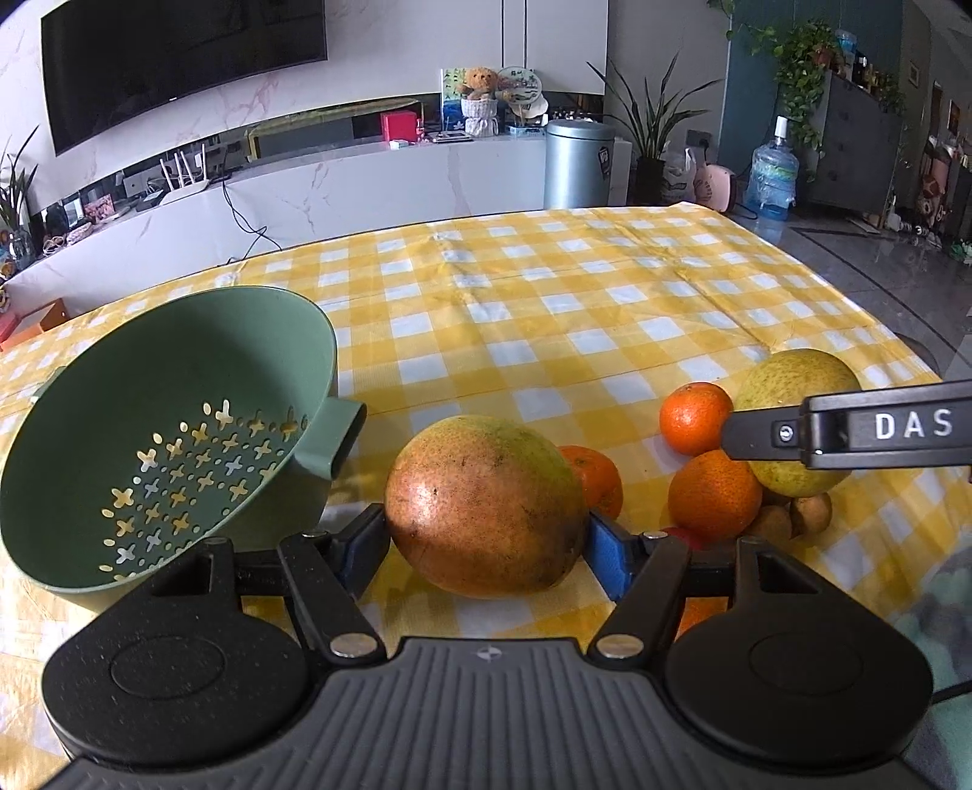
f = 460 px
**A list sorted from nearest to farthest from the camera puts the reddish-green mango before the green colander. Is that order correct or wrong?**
correct

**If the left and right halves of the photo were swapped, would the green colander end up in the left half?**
no

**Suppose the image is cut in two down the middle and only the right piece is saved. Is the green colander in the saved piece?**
no

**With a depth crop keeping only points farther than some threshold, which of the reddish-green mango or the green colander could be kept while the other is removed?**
the green colander

